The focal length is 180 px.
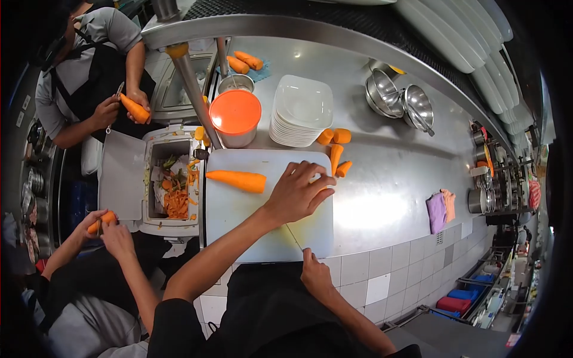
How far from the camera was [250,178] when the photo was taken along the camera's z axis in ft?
1.662

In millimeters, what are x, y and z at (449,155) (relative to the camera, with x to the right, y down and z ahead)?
(1033, -184, 757)

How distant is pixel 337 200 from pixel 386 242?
28.8 centimetres

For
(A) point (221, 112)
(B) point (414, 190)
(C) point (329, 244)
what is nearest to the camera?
(A) point (221, 112)

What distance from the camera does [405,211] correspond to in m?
0.657

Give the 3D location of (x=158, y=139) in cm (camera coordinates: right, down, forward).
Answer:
(-56.9, -21.3, 69.7)

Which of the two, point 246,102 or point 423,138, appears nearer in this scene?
point 246,102

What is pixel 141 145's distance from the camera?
2.114 ft

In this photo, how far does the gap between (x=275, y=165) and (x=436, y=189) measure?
0.856 m

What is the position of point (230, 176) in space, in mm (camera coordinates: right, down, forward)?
(-138, -24, 492)

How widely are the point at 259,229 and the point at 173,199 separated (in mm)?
681

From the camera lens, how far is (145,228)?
63.7 cm

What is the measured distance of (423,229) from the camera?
2.174 feet

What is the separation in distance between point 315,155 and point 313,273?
1.220 feet

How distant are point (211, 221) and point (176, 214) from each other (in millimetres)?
446

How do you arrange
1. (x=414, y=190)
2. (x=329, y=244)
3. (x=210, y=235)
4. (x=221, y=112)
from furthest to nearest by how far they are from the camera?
(x=414, y=190) → (x=329, y=244) → (x=210, y=235) → (x=221, y=112)

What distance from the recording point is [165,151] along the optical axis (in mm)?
1047

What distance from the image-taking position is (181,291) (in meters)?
0.247

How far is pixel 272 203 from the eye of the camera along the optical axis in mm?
351

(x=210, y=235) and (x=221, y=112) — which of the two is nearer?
(x=221, y=112)

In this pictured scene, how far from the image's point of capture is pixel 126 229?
1.225 ft

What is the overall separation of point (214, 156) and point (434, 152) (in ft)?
3.545
